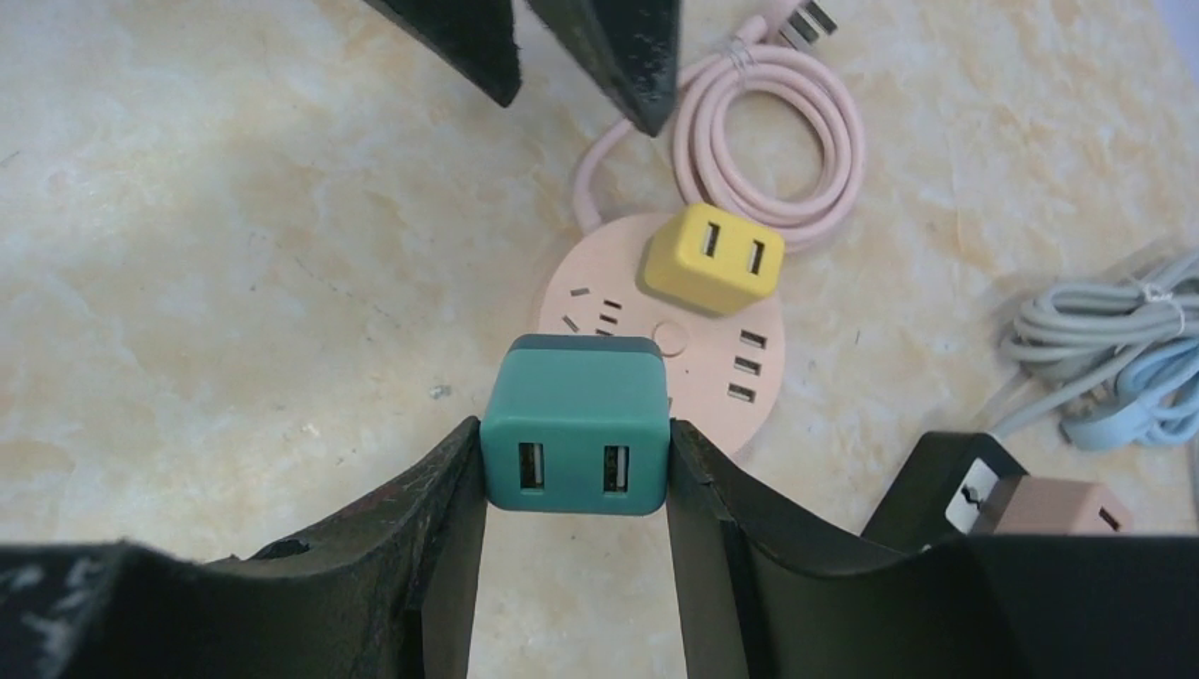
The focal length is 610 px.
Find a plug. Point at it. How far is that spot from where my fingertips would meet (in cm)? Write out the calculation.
Where the fingertips would meet: at (583, 428), depth ≈ 14.9 cm
Plug: at (576, 418), depth ≈ 12.4 cm
Forward = object depth - fingertip depth = 12.4 - 14.9 = -2.5 cm
Right of the fingertips ≈ -0.1 cm
Down from the fingertips ≈ -0.5 cm
Total distance = √(forward² + right² + down²) = √((-2.5)² + (-0.1)² + (-0.5)²) = 2.6 cm
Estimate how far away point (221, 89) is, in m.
0.245
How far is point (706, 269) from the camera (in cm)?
21.0
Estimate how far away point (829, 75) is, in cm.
29.8
